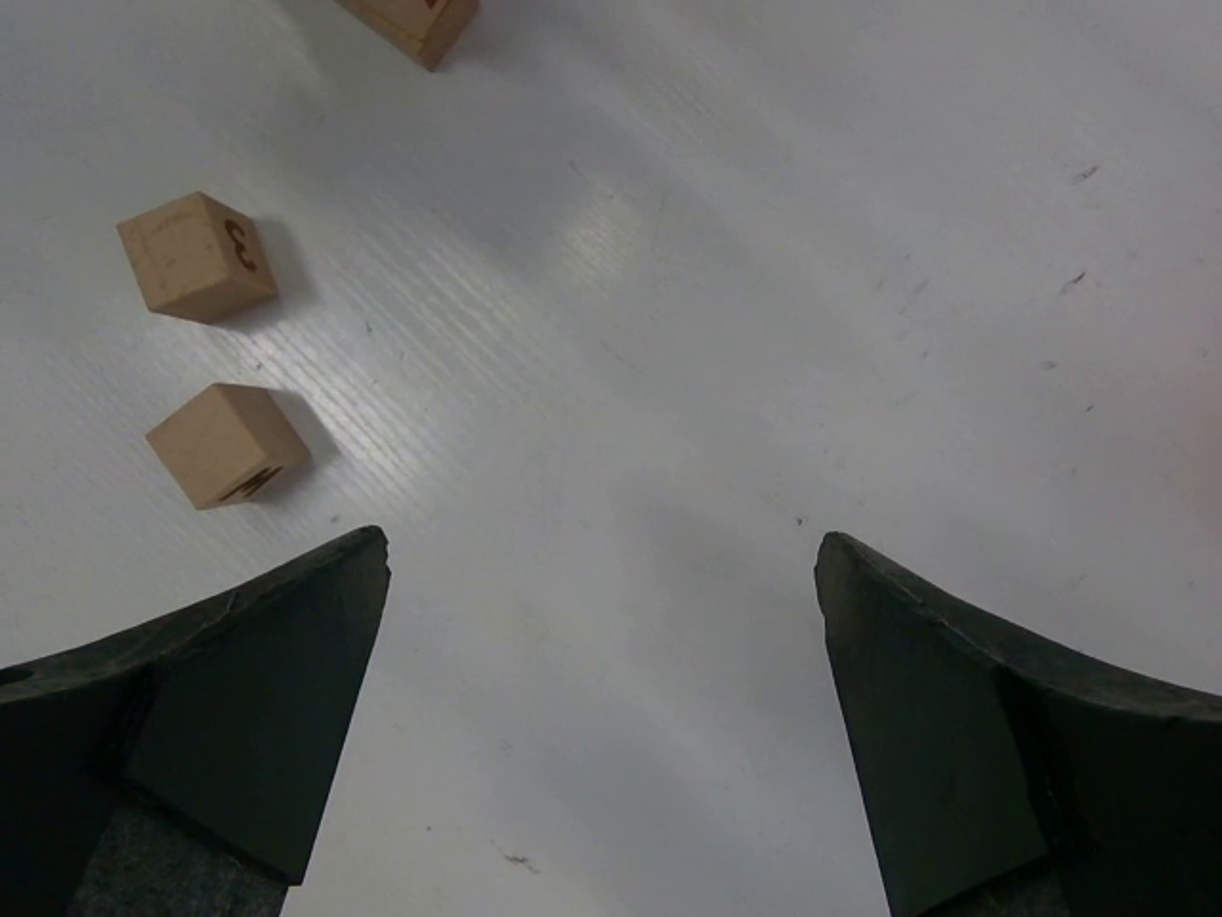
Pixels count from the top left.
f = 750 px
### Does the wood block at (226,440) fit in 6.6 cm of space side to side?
yes

